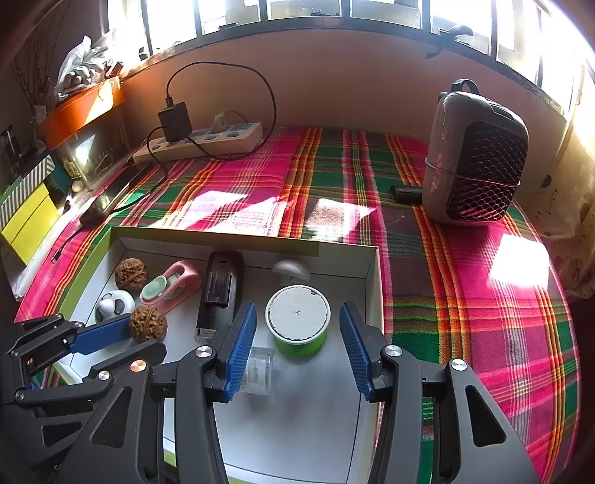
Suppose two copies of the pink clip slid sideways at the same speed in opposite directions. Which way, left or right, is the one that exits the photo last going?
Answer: Right.
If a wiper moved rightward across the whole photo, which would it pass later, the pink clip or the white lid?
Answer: The white lid.
